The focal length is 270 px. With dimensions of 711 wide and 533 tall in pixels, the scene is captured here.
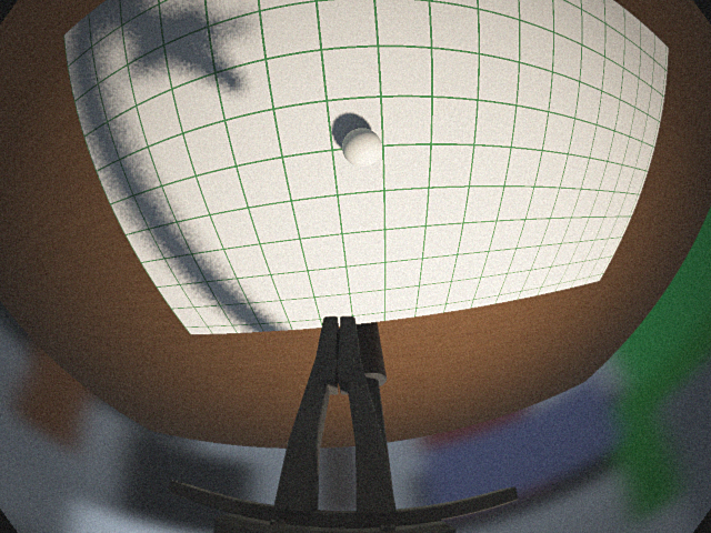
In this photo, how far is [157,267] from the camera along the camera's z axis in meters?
0.341

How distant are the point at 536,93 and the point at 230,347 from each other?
1832 millimetres

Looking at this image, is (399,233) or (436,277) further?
(436,277)

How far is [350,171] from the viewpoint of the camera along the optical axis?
0.930ft

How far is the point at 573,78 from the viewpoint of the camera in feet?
0.652

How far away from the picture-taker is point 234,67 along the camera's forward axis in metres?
0.194

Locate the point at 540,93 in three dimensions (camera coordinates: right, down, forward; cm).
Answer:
(22.3, -20.8, 22.0)

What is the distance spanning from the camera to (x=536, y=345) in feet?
6.520

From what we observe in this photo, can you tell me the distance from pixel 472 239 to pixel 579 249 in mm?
268

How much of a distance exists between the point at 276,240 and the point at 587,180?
0.482 metres

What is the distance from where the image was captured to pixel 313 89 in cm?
22.1

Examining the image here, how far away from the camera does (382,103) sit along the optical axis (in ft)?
0.775

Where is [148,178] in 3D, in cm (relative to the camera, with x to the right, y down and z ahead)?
(-25.9, -11.1, 25.2)

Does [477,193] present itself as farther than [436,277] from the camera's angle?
No

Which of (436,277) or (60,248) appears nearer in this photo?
(436,277)

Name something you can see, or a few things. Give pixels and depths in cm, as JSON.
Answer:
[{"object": "ball", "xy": [361, 147], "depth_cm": 22.9}]

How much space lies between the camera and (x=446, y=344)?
1.720 meters

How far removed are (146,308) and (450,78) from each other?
1.799 meters
